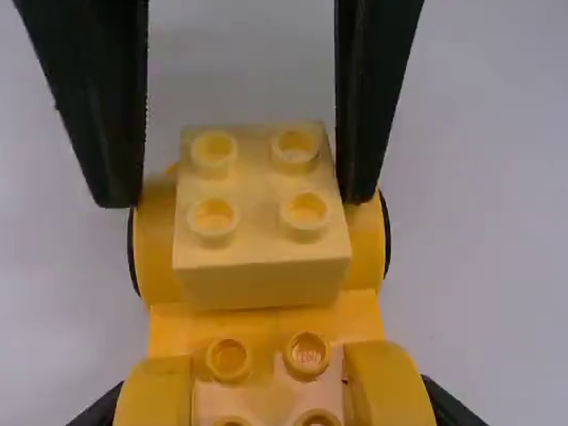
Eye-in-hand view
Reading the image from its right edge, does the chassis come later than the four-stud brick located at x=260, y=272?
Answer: Yes
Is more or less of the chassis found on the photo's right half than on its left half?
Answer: Less
